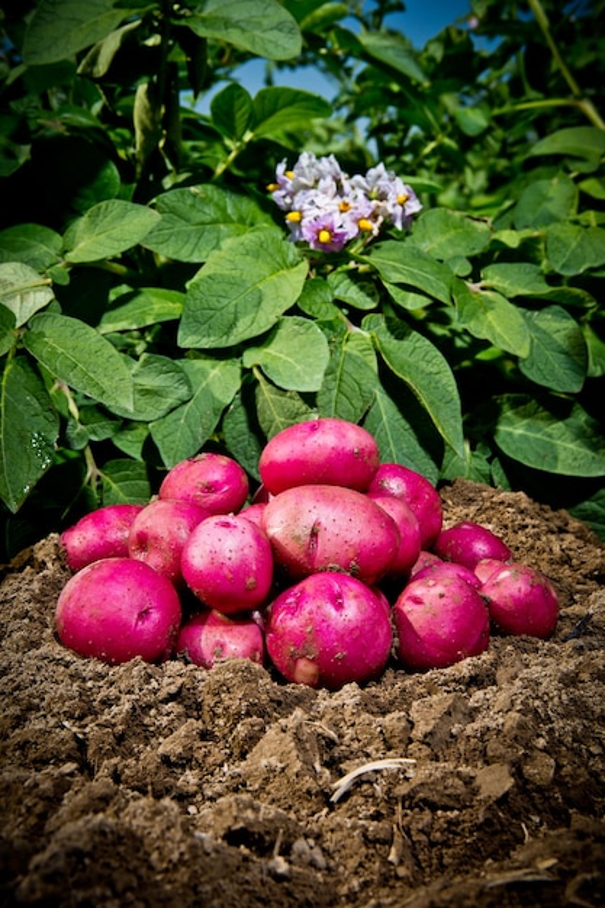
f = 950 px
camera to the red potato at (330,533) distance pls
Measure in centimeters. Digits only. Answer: 53.7
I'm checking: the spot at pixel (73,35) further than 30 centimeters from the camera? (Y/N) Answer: Y.
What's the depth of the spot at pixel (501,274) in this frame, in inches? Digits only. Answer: 30.3
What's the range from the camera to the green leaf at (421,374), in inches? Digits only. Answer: 26.7
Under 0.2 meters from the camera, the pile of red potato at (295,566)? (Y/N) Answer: N.
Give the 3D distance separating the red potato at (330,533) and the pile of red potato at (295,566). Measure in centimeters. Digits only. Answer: 3.1
